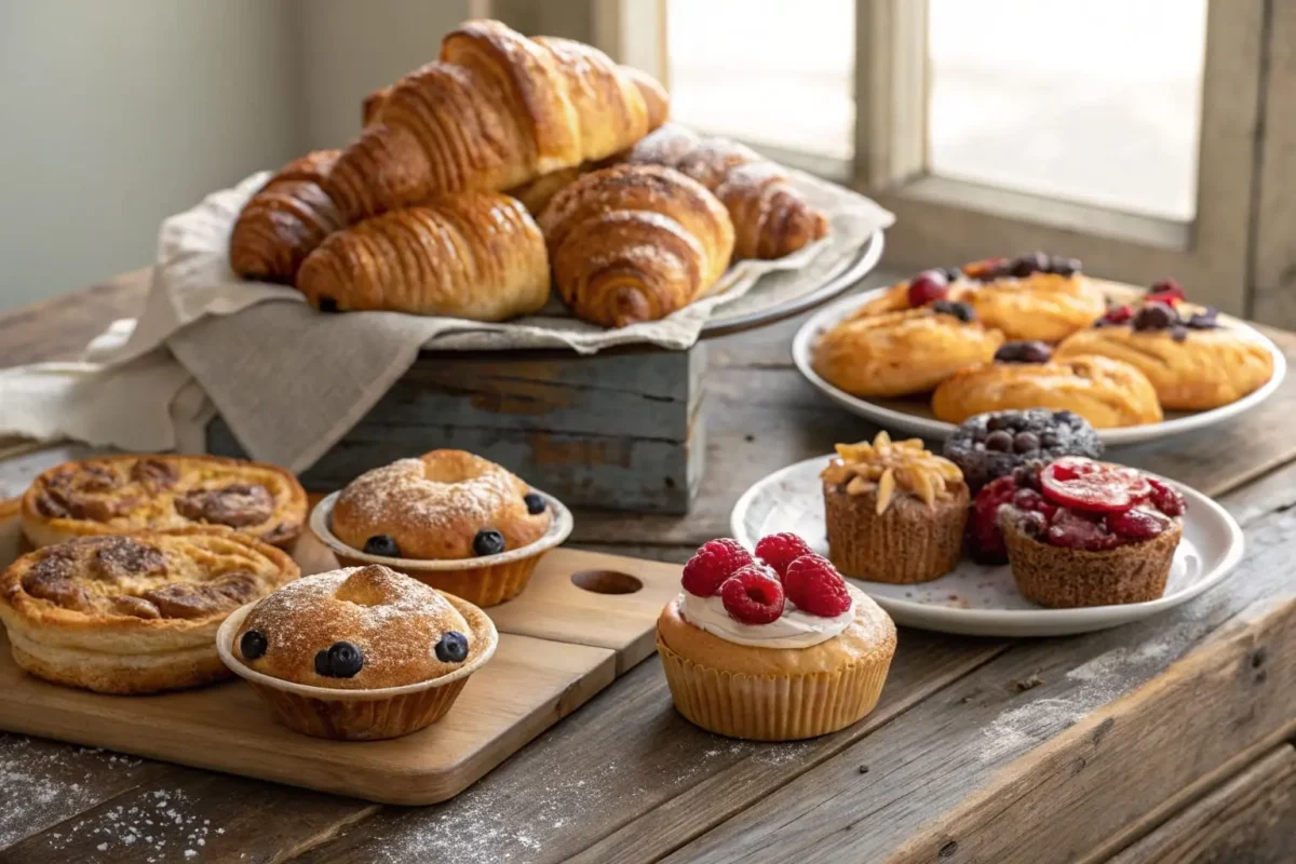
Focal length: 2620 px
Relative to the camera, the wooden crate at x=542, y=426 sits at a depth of 107.6 cm.
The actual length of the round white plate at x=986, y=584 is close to 18.4 cm.
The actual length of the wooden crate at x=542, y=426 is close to 20.3 cm.
